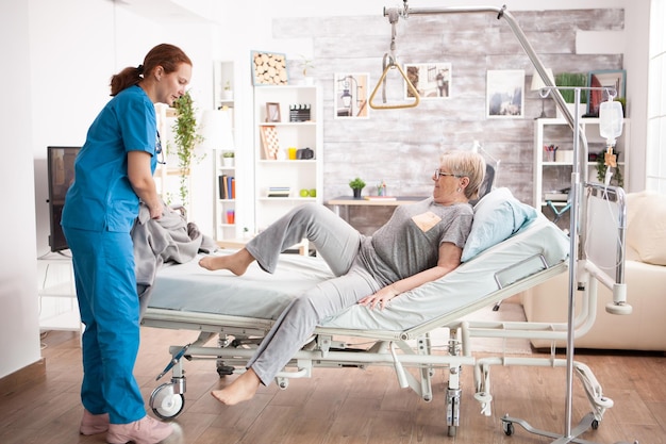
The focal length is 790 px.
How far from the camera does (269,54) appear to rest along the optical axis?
6973 millimetres

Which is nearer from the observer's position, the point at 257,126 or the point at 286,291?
the point at 286,291

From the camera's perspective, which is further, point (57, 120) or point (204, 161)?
point (204, 161)

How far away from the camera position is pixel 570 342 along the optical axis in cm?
276

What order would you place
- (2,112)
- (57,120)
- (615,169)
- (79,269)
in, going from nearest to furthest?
(79,269) < (2,112) < (57,120) < (615,169)

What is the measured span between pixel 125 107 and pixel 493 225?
1441 mm

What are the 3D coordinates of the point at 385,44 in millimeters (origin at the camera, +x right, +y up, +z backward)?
(466, 1571, -6941)

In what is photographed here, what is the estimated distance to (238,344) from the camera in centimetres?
329

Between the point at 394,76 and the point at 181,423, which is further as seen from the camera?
the point at 394,76

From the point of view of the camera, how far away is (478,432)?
3.00 m

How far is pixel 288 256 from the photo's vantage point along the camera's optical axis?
3.70 m

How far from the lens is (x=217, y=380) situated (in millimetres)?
3670

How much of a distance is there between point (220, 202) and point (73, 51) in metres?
2.32

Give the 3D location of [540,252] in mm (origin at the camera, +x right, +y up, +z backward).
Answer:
(754, -112, -2848)

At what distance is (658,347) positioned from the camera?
403cm

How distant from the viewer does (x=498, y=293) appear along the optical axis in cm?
288

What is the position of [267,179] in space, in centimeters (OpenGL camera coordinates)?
(-60, 39, -725)

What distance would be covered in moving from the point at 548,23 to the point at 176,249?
14.9 feet

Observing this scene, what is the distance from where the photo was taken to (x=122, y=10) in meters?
5.72

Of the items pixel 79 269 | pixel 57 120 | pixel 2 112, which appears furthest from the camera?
pixel 57 120

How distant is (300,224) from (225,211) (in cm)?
405

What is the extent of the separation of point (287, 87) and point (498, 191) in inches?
154

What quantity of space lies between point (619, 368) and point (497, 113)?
3359mm
